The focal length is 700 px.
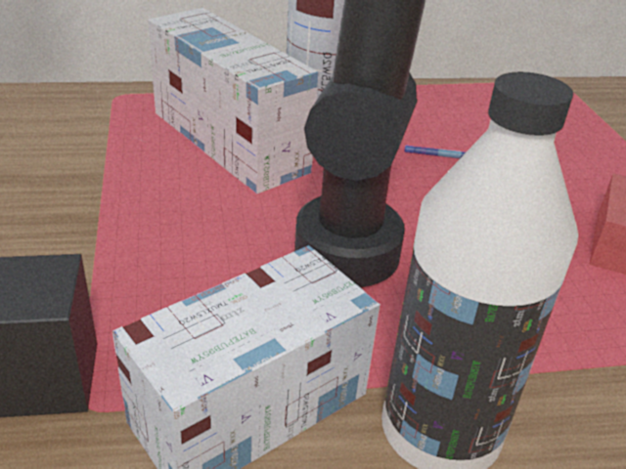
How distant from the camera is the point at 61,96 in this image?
701mm

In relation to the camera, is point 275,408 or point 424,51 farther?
point 424,51

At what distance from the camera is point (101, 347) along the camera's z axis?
0.431 metres

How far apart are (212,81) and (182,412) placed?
0.332 meters

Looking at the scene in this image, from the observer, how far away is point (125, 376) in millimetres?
353

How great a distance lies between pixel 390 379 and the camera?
37.6 cm

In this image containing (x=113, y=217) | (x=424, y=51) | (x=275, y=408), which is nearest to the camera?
(x=275, y=408)

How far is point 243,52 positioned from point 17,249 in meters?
0.238

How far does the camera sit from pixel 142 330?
34.3 centimetres

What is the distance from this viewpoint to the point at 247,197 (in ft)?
1.879

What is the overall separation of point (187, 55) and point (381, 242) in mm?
247

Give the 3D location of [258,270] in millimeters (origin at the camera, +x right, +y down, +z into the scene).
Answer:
(-30, 20, 386)

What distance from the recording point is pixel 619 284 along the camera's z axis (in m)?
0.512

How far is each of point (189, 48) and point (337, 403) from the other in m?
0.334

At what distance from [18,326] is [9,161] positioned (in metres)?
0.299

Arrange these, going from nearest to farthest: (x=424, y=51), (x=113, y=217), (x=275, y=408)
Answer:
(x=275, y=408) < (x=113, y=217) < (x=424, y=51)

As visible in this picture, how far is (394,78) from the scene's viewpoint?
1.349 ft

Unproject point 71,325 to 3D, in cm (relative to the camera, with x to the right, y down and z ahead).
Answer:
(-12.4, 4.7, 35.3)

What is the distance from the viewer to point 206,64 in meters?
0.568

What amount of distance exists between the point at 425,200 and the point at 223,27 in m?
0.366

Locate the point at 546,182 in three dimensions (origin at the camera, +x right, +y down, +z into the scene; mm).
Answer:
(93, -21, 283)

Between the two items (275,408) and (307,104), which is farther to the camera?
(307,104)
